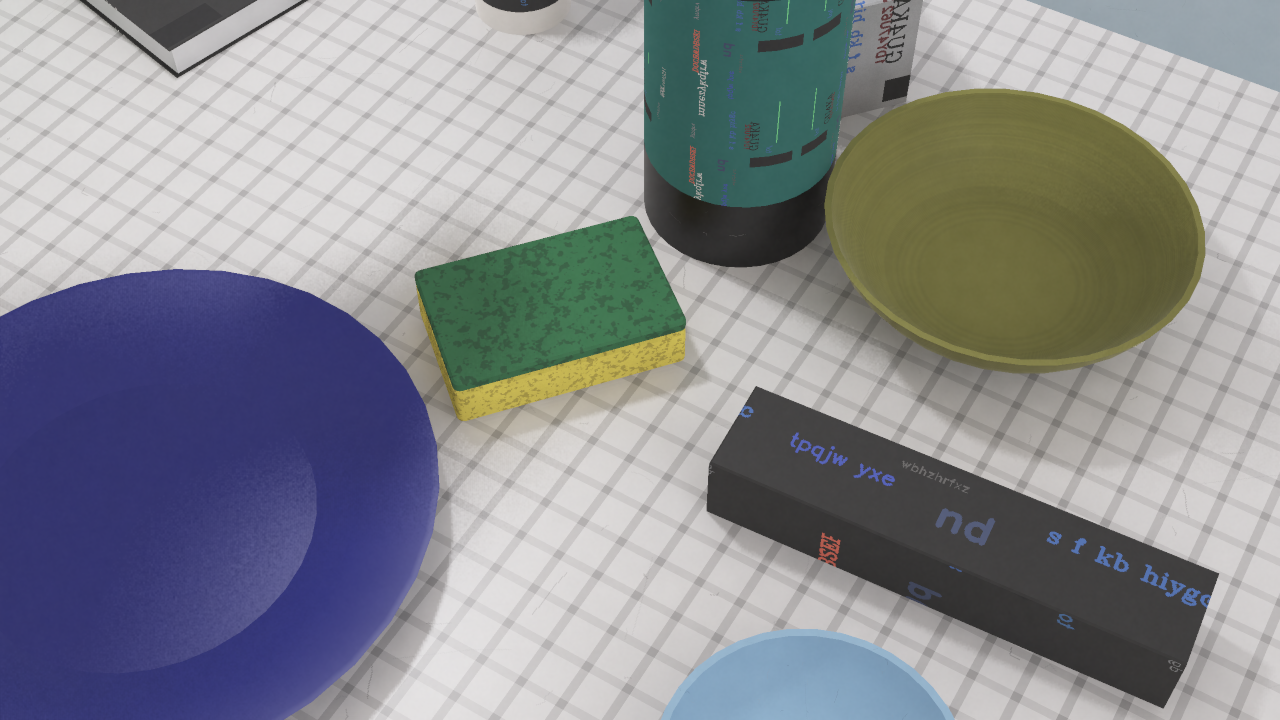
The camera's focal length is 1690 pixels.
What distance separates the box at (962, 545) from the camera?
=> About 25.1 inches.
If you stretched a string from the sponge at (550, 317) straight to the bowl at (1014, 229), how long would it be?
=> About 8.9 inches.
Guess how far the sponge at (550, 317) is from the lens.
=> About 28.3 inches.
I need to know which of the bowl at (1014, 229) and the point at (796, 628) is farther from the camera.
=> The bowl at (1014, 229).
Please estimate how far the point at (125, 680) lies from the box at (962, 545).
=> About 12.6 inches.
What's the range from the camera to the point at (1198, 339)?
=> About 29.4 inches.
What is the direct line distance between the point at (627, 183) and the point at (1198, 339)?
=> About 10.7 inches.
